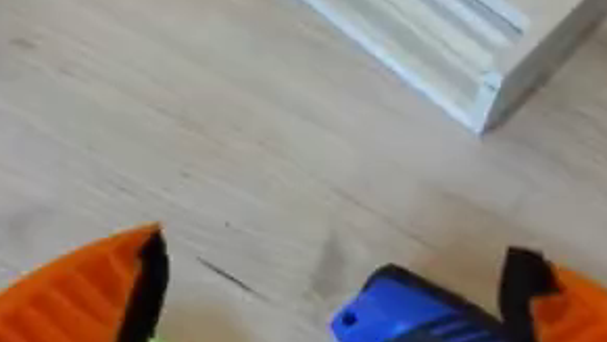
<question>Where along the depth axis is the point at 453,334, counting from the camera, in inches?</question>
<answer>12.2 in</answer>
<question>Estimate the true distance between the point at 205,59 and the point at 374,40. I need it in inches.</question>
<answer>3.6 in</answer>
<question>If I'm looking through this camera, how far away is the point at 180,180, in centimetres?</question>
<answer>38.4 cm</answer>
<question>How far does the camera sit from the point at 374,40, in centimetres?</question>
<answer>41.0 cm</answer>
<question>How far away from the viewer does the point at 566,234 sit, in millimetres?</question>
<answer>369 mm</answer>
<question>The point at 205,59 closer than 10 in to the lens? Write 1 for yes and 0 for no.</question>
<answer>0</answer>
